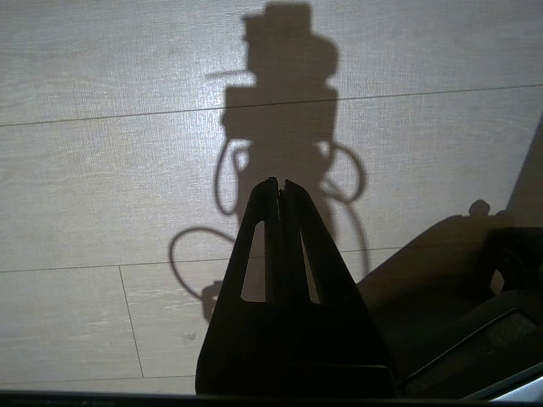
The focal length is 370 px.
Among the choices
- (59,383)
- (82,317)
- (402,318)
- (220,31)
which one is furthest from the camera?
(59,383)

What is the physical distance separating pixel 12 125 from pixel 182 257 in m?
0.27

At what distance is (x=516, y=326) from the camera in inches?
11.81

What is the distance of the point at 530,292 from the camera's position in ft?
1.07

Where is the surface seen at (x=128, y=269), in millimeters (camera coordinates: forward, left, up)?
(490, 197, -91)

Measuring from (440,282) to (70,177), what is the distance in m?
0.51

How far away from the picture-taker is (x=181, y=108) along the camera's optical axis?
0.43 meters

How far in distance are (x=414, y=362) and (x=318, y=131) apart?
26.5cm

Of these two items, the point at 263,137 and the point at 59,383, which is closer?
the point at 263,137

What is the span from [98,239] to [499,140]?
1.710 ft

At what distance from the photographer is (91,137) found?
17.02 inches

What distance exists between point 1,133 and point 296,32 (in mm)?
371

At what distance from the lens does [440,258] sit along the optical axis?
509 mm

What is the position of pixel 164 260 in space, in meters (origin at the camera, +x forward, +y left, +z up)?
(0.488, 0.145, -0.077)

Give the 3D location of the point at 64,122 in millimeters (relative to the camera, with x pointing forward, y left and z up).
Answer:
(425, 249, 97)

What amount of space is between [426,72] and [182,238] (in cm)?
35.6

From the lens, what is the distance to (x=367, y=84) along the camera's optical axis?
43.3 cm

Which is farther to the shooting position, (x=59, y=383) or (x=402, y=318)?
(x=59, y=383)

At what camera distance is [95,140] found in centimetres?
43.4

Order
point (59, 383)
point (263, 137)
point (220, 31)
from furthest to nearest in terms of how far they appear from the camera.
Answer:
point (59, 383), point (263, 137), point (220, 31)

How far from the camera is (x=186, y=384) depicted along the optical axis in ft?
1.83

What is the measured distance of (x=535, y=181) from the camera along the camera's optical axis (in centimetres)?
48.2

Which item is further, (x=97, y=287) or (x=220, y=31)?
(x=97, y=287)
